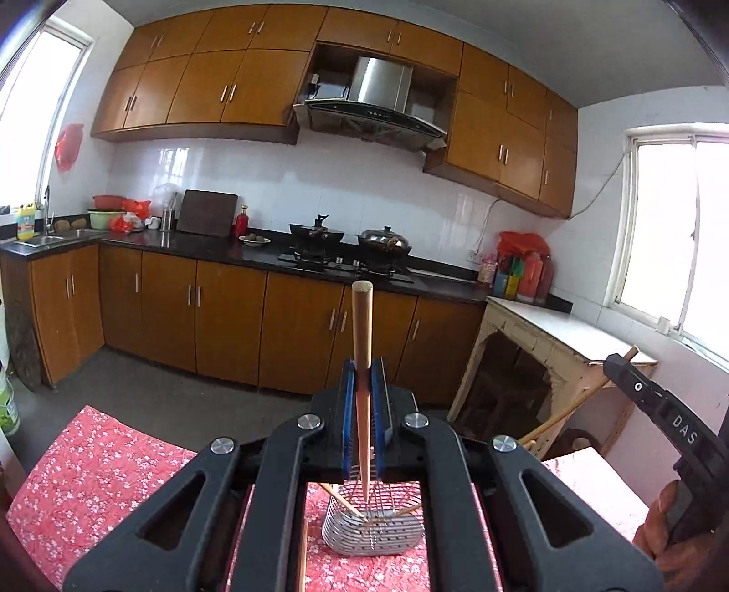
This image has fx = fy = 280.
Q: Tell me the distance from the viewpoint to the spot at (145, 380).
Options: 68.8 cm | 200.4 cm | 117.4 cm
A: 117.4 cm
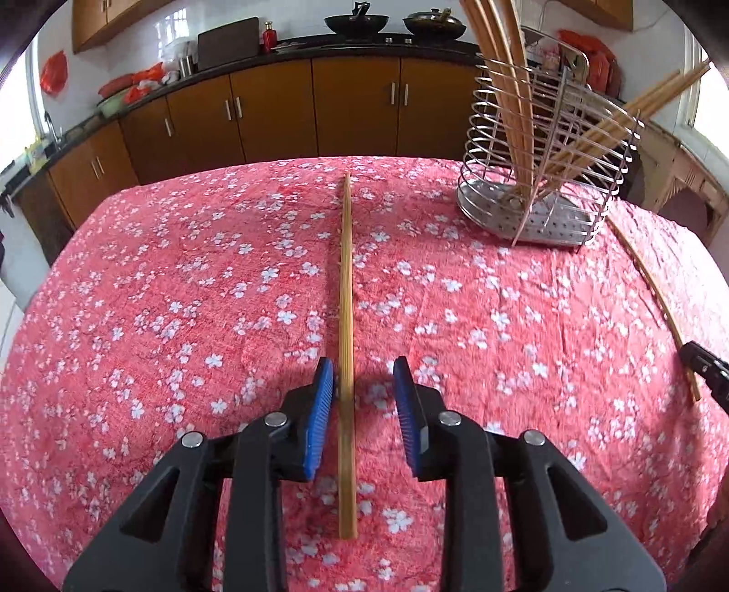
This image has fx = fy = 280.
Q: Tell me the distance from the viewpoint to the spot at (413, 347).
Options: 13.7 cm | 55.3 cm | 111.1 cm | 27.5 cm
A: 13.7 cm
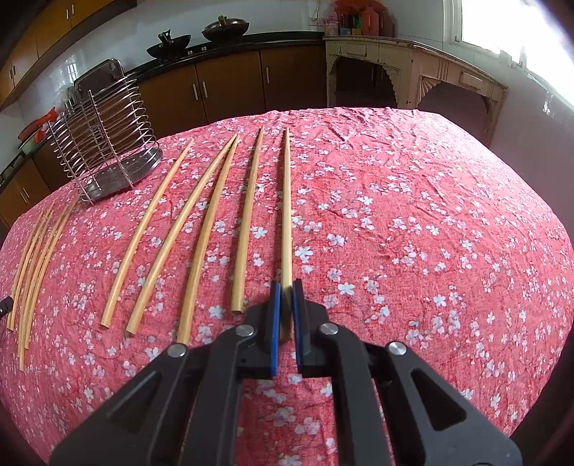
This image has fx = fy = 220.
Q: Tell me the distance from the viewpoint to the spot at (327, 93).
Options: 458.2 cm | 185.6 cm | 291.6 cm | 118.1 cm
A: 118.1 cm
